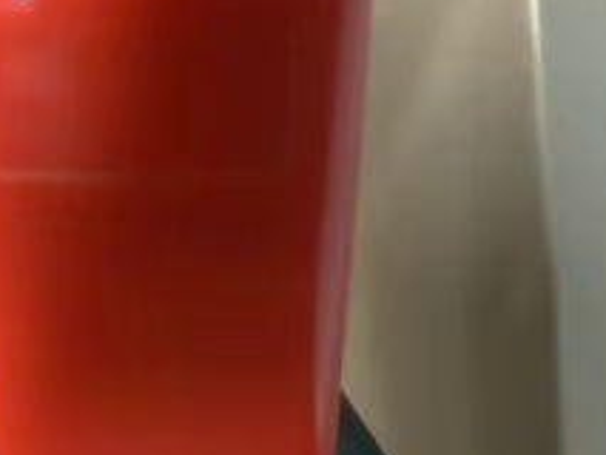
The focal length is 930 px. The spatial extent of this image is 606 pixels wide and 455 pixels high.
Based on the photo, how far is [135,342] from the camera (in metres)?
0.054

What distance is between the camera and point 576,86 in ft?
0.593

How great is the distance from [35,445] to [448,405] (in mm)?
142

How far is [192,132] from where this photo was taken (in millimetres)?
49

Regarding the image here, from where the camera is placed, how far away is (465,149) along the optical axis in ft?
0.596

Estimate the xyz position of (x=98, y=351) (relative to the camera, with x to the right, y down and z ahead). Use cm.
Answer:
(-1.2, 0.7, 5.4)

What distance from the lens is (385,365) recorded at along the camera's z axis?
21.0cm

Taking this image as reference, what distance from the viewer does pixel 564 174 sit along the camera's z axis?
171 millimetres

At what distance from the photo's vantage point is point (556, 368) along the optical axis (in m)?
0.164

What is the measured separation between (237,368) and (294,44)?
2.0cm

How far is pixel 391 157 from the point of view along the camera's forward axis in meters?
0.203

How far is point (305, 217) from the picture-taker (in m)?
0.053

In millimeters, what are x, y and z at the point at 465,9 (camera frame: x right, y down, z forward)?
(31, -42, 179)

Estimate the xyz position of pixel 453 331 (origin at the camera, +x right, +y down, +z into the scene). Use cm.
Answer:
(2.8, 1.9, 18.7)
